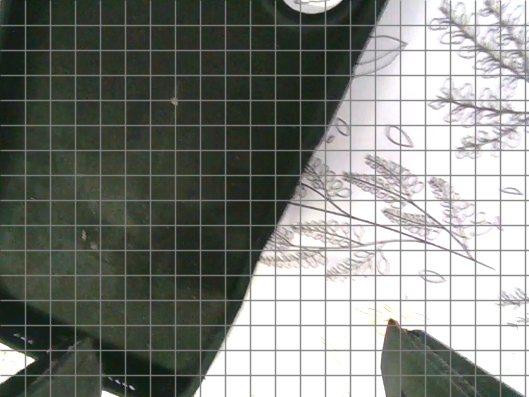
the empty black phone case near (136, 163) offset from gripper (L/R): 29 millimeters to the left
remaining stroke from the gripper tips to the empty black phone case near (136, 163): 29 millimeters
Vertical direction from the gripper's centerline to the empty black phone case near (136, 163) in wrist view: up
